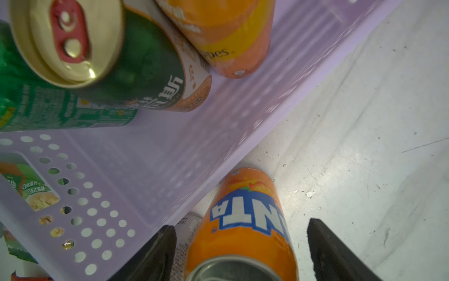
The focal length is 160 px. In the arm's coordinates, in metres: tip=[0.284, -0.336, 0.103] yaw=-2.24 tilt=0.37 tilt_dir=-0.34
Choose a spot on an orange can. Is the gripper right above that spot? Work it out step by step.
Orange can: pixel (240, 245)
Where the gripper would land: (232, 230)
Gap right in the image ≈ 0.006 m
Gap up in the image ≈ 0.007 m (measured parallel to the ground, though from here the point appears below the landing spot)
Image right, in the arm's axes = (cos(yaw), sin(yaw)) = (cos(-2.24), sin(-2.24)) = (-0.620, -0.784)
Image up, in the arm's axes = (-sin(yaw), cos(yaw)) = (0.784, -0.620)
Move = gap right × image right + gap up × image up = 0.006 × (-0.620, -0.784) + 0.007 × (0.784, -0.620) = (0.002, -0.009) m
New position = tip + move = (0.284, -0.336) + (0.002, -0.009) = (0.286, -0.345) m
Length of the move = √(0.002² + (-0.009)²) = 0.009 m
Lined up (within 0.02 m)? 0.009 < 0.02, so yes
